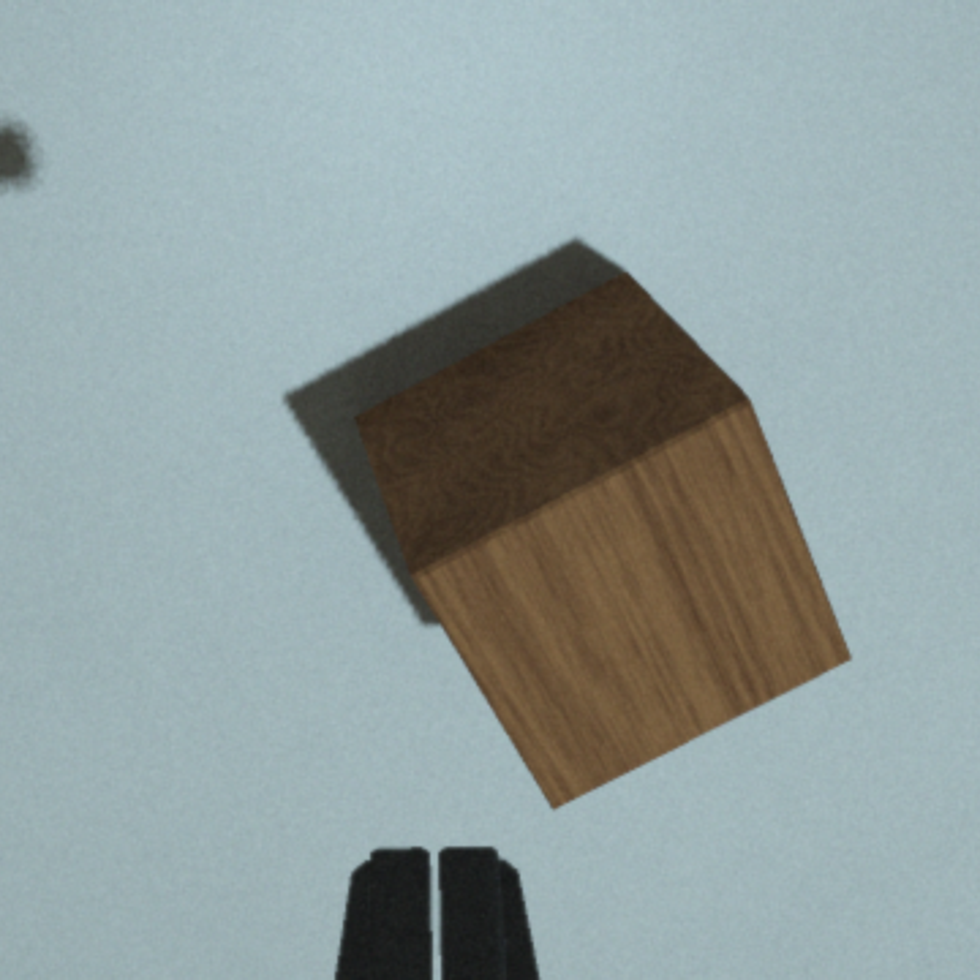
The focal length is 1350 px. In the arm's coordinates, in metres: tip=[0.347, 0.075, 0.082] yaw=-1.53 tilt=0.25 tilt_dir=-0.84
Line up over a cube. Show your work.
Cube: at (602, 537)
Where the gripper would land: (261, 263)
Error right in the picture: about 0.048 m
Error up in the picture: about -0.030 m
Picture right, in the arm's axes = (cos(yaw), sin(yaw)) = (cos(-1.53), sin(-1.53)) = (0.041, -0.999)
Picture up, in the arm's axes = (-sin(yaw), cos(yaw)) = (0.999, 0.041)
Move = error right * picture right + error up * picture up = 0.048 * (0.041, -0.999) + (-0.030) * (0.999, 0.041) = (-0.028, -0.049) m
Goal = tip + move = (0.347, 0.075) + (-0.028, -0.049) = (0.319, 0.026) m
Length of the move = sqrt((-0.028)^2 + (-0.049)^2) = 0.056 m
Lined up already (within 0.02 m)? 0.056 >= 0.02, so no
